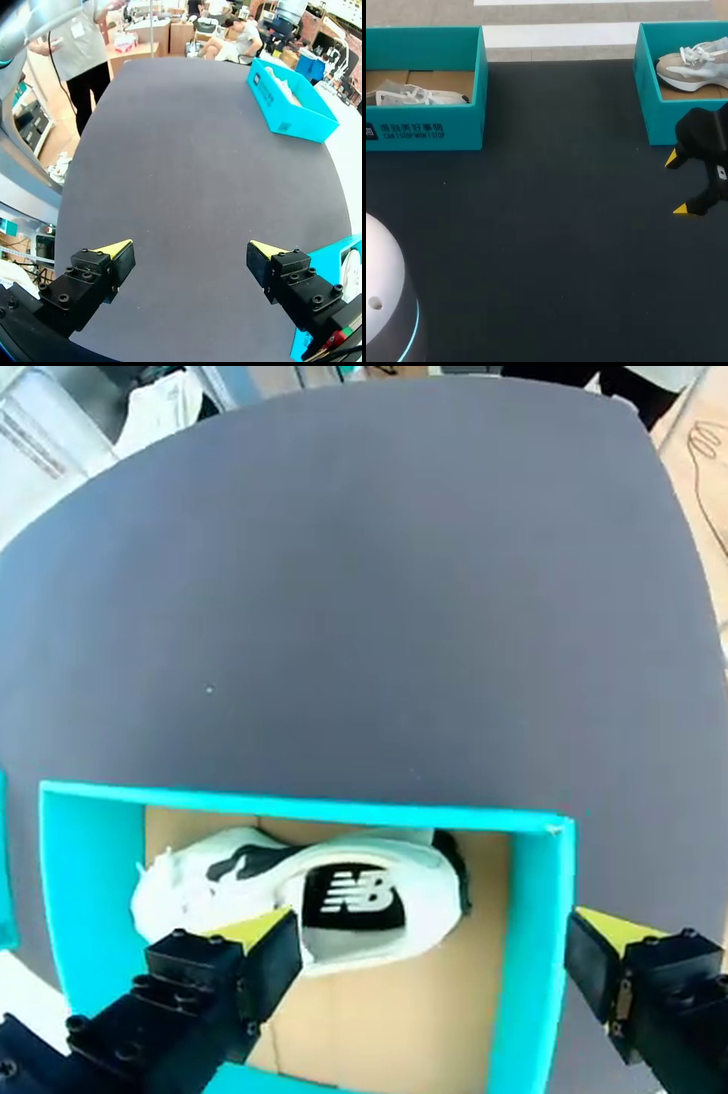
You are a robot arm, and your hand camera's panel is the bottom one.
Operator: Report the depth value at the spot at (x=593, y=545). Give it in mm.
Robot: 316 mm
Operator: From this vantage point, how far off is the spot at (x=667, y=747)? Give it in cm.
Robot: 26.7 cm
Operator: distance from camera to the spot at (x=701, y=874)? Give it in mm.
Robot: 236 mm
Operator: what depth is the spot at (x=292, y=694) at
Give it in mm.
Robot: 346 mm
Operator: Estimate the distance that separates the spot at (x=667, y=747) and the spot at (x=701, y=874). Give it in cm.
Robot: 12.7 cm
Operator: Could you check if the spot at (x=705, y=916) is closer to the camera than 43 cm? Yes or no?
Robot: yes
